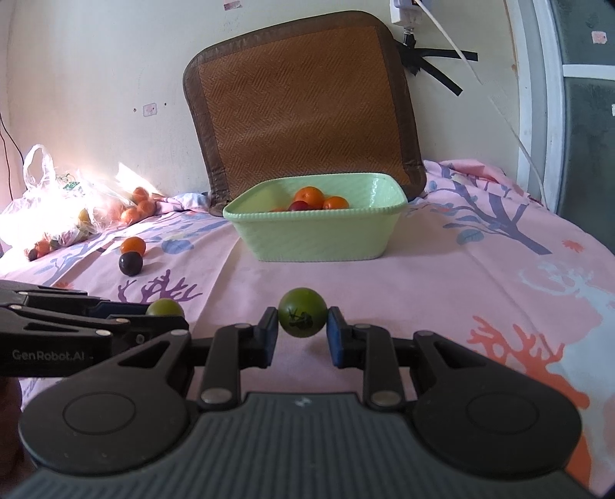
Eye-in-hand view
Range to the basket located at (319, 236)? Tell me briefly. Answer: Looks like 247 mm.
How far is the point at (100, 310) from me, looking through this camera? Tell me briefly. Answer: 152 mm from the camera.
If I'm looking through this camera, how far away is the point at (102, 39)? Tell me briefly. Answer: About 390 mm from the camera.
farther from camera: the point at (168, 358) or the point at (291, 81)? Answer in a sentence. Answer: The point at (291, 81) is the farther one.
